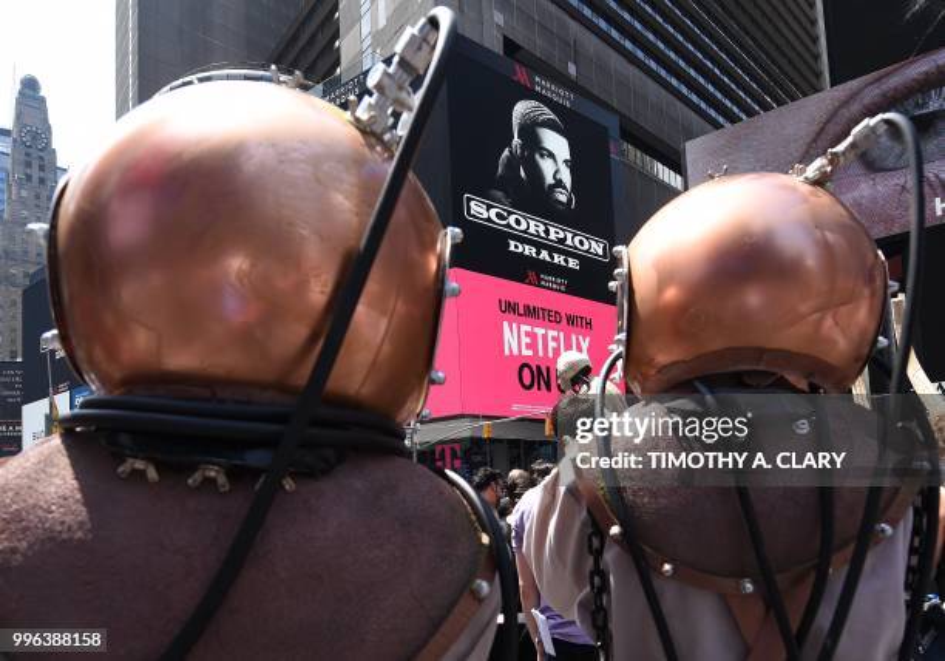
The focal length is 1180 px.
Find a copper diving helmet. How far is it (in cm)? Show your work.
Pixel: (241, 254)
Edge pixels: (53, 220), (439, 294)
Size in pixels = √((439 - 53)² + (294 - 220)²) = 393 px
Physical size ≈ 33.0 cm
Depth = focal length · physical size / size in pixels = 1180 · 33.0 / 393 = 99.1 cm
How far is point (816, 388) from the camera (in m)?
1.352
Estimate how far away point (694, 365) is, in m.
1.332
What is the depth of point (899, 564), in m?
1.304
